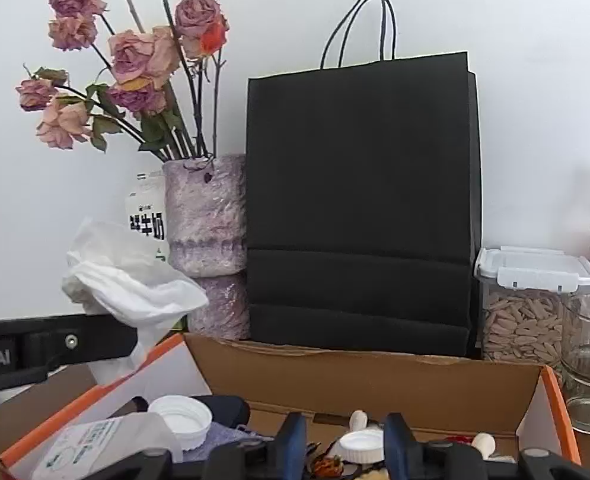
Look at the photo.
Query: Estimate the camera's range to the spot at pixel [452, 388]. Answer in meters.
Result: roughly 0.316 meters
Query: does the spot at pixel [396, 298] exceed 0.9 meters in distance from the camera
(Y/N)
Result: N
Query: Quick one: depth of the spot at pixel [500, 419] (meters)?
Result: roughly 0.304 meters
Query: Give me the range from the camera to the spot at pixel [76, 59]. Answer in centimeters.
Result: roughly 80.0 centimeters
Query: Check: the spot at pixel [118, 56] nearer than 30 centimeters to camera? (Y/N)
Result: N
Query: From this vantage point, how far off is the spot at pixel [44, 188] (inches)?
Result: roughly 36.2 inches
